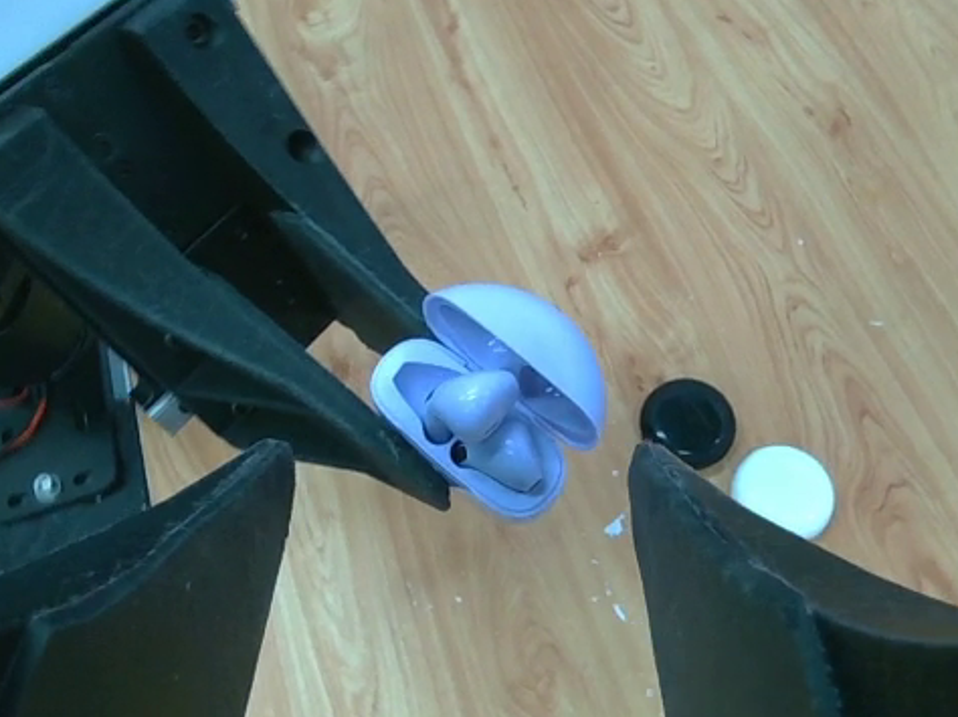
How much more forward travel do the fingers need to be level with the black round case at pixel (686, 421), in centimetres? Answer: Roughly 15.5cm ahead of the tips.
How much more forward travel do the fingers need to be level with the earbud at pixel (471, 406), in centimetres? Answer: Roughly 1.2cm ahead of the tips.
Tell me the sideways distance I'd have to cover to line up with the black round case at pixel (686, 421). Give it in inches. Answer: I'd say 4.1in right.
